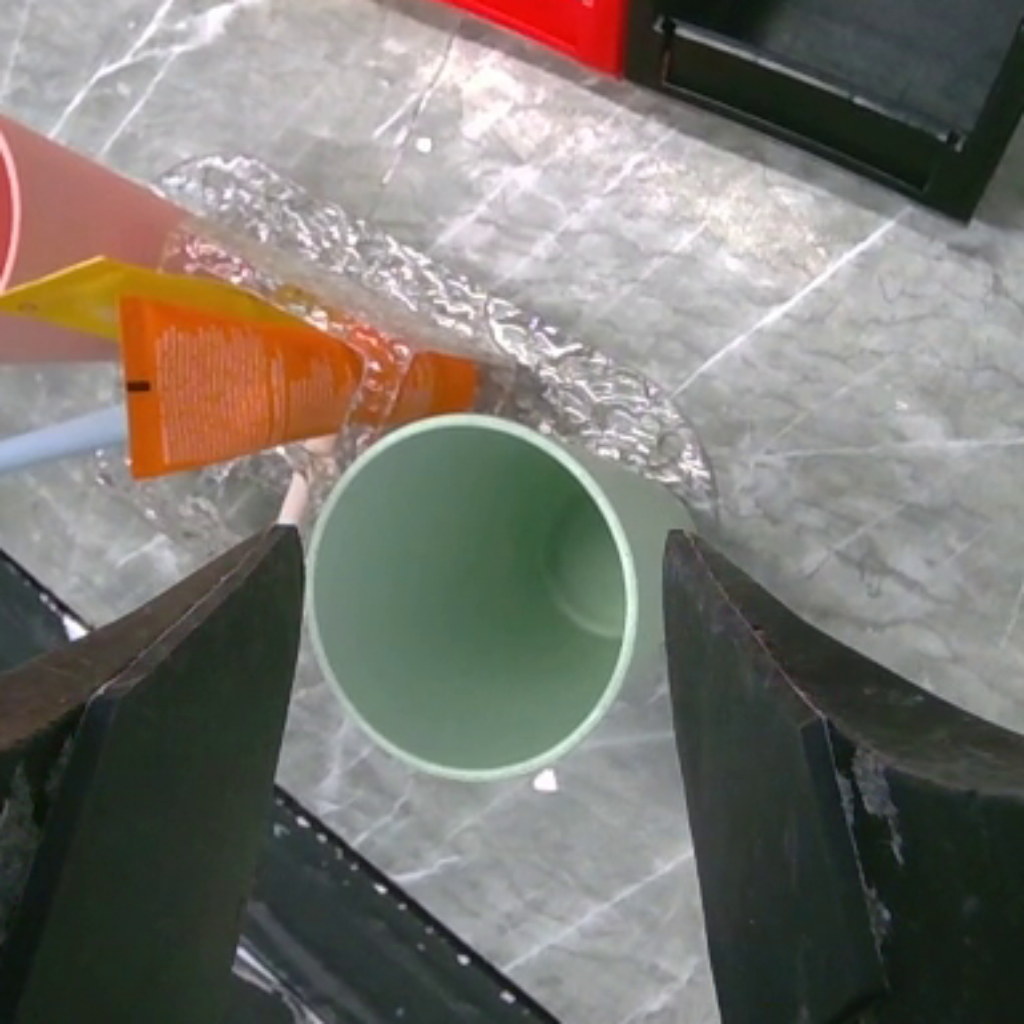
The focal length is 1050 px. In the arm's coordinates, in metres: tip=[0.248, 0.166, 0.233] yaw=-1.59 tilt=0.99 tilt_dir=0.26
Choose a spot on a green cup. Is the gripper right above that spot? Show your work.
Green cup: pixel (485, 554)
Spot straight below the gripper: (768, 518)
Error right in the picture ≈ -0.082 m
Error up in the picture ≈ -0.012 m
Picture right, in the arm's axes = (cos(yaw), sin(yaw)) = (cos(-1.59), sin(-1.59)) = (-0.019, -1.000)
Picture up, in the arm's axes = (-sin(yaw), cos(yaw)) = (1.000, -0.019)
Move = error right × picture right + error up × picture up = -0.082 × (-0.019, -1.000) + (-0.012) × (1.000, -0.019) = (-0.010, 0.082) m
Target = tip + move = (0.248, 0.166) + (-0.010, 0.082) = (0.238, 0.248) m
Distance to move = √((-0.010)² + 0.082²) = 0.083 m
Lined up (within 0.02 m)? 0.083 ≥ 0.02, so no
